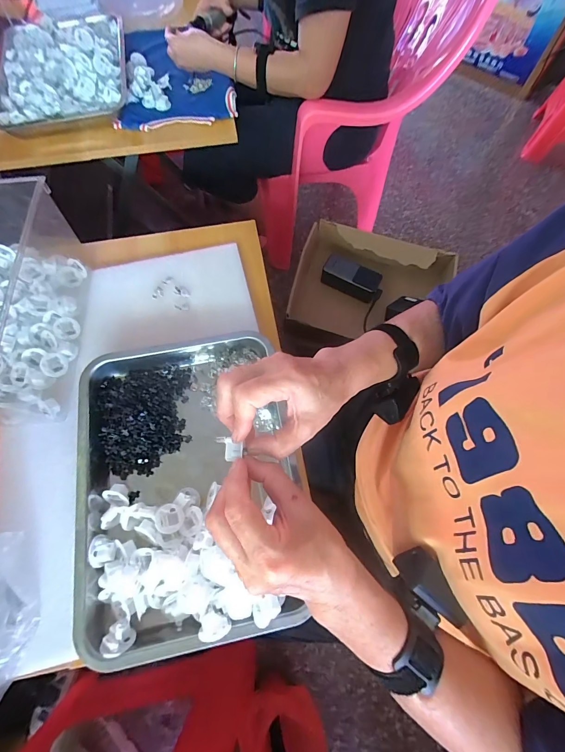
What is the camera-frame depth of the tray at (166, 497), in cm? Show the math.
Edge pixels: (191, 343), (191, 653)
Physical span across the line of sight ≈ 41.0 cm
Span in pixels = 653 - 343 = 310 px
Focal length ≈ 330 px
Distance = focal length × physical span / span in pixels = 330 × 41.0 / 310 = 43.6 cm
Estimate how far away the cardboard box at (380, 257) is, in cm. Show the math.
Edge pixels: (307, 239), (454, 276)
Physical span across the line of sight ≈ 36.9 cm
Span in pixels = √((454 - 307)² + (276 - 239)²) = 152 px
Distance = focal length × physical span / span in pixels = 330 × 36.9 / 152 = 80.1 cm
